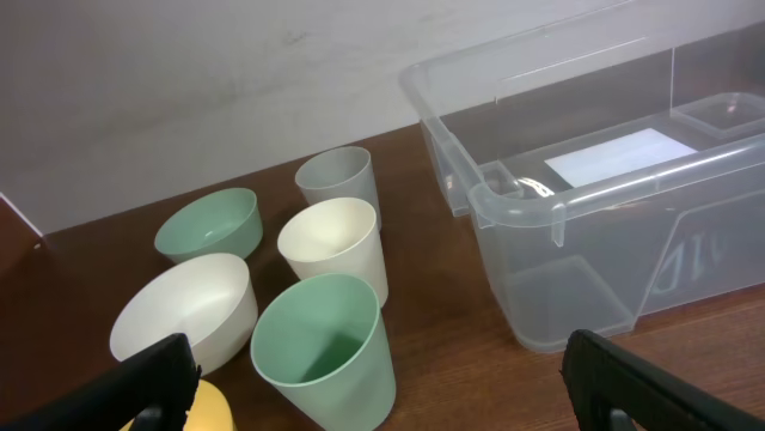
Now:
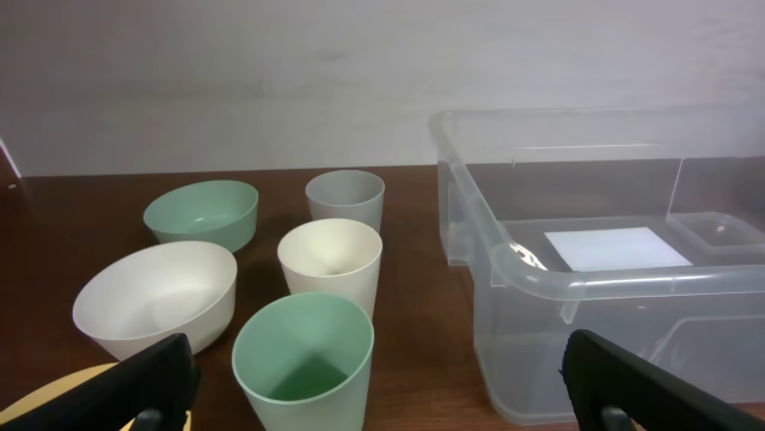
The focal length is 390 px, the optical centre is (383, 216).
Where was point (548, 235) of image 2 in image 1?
[548, 162]
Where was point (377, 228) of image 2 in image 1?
[371, 198]
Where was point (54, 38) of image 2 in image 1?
[26, 96]
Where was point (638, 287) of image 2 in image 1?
[623, 193]
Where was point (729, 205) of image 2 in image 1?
[736, 82]
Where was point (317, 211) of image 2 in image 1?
[311, 197]
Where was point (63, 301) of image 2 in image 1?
[101, 339]
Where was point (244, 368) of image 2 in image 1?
[265, 360]
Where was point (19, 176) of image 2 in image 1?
[41, 235]
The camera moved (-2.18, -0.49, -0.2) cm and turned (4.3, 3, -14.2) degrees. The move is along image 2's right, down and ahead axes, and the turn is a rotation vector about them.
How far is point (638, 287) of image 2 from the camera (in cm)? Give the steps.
Match in image 1: (623, 193)
Lens distortion: small
Corrected for the turn = (623, 193) rotated by (-4.3, -3, 14.2) degrees = (592, 278)
Shift in x = 592 − 638 = -46 px
Pixels from centre = 592 − 383 = 209 px
Depth = (focal length × move right − pixels from centre × move ahead) ÷ shift = (390 × (-2.18) − 209 × (-0.2)) ÷ (-46) = (-850.2 − (-41.8)) ÷ (-46) = -808.4 ÷ (-46) = 17.6 cm
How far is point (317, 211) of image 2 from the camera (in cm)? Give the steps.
Match in image 1: (311, 197)
Lens distortion: small
Corrected for the turn = (311, 197) rotated by (-4.3, -3, 14.2) degrees = (293, 206)
Shift in x = 293 − 317 = -24 px
Pixels from centre = 293 − 383 = -90 px
Depth = (focal length × move right − pixels from centre × move ahead) ÷ shift = (390 × (-2.18) − (-90) × (-0.2)) ÷ (-24) = (-850.2 − 18) ÷ (-24) = -868.2 ÷ (-24) = 36.2 cm
